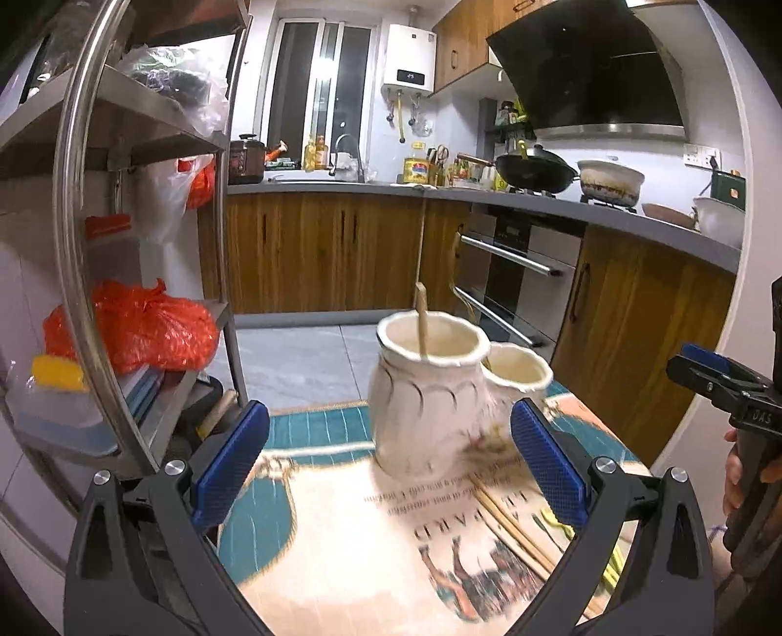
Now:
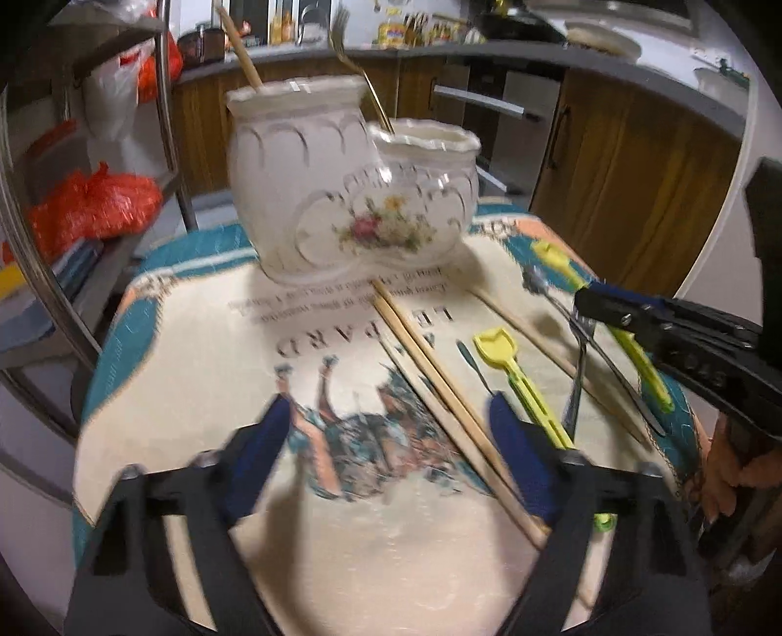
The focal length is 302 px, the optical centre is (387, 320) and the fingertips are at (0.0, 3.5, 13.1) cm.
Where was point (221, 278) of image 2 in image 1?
[343, 470]
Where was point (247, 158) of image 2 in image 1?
[405, 401]
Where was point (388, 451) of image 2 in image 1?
[504, 589]
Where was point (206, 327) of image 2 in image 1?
[347, 516]
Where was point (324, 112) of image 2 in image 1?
[468, 376]
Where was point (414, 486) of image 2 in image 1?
[520, 604]
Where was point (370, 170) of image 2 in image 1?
[484, 408]
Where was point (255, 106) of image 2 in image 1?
[420, 369]
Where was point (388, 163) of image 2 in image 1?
[495, 399]
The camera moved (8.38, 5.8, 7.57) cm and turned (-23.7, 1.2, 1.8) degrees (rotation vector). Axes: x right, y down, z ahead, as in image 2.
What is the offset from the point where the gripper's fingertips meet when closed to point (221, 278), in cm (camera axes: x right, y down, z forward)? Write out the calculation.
Same point in image 1: (343, 470)
Lens distortion: too large to triangulate
Depth ≈ 20.1 cm
Right of the camera ≈ -12.5 cm
Down from the camera ≈ -3.2 cm
Offset = (right, down, depth) - fingertips = (-12.5, -3.2, 20.1) - (0.0, 3.5, 13.1) = (-12.5, -6.7, 7.0) cm
Is that point where the fingertips would close? no
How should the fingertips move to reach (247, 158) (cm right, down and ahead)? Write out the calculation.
Same point in image 1: (405, 401)
Lens distortion: too large to triangulate
Depth ≈ 13.2 cm
Right of the camera ≈ -7.5 cm
Down from the camera ≈ -8.7 cm
Offset = (right, down, depth) - fingertips = (-7.5, -8.7, 13.2) - (0.0, 3.5, 13.1) = (-7.5, -12.2, 0.1) cm
Is that point where the fingertips would close? no
